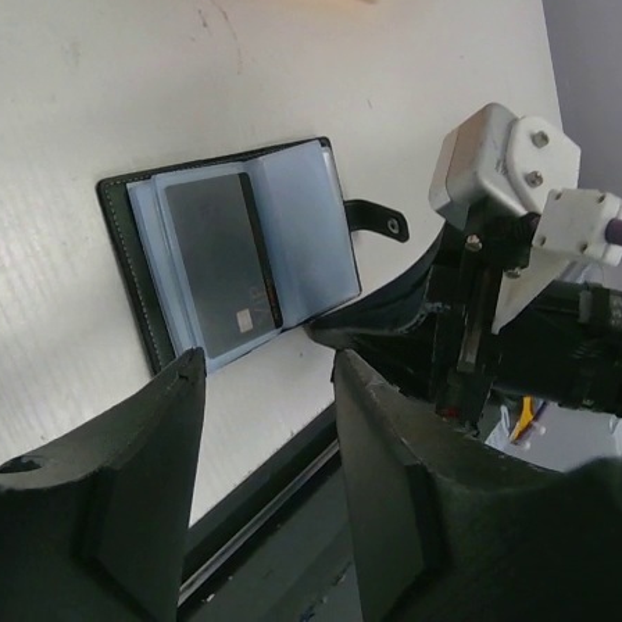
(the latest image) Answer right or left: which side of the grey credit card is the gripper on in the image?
right

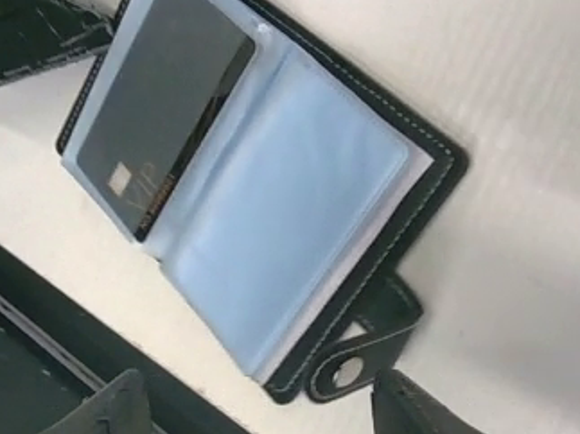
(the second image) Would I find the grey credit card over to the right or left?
left

